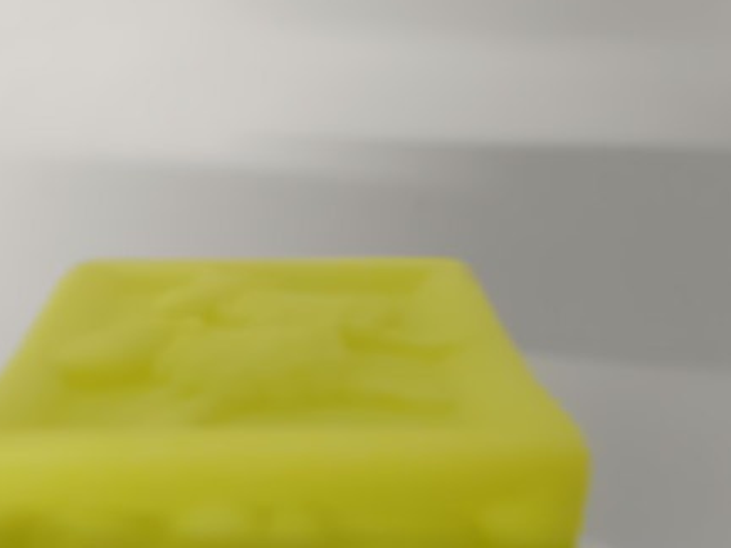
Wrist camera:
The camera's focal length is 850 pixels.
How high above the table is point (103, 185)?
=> 0.0 cm.
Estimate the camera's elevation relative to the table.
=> 21.8 cm.
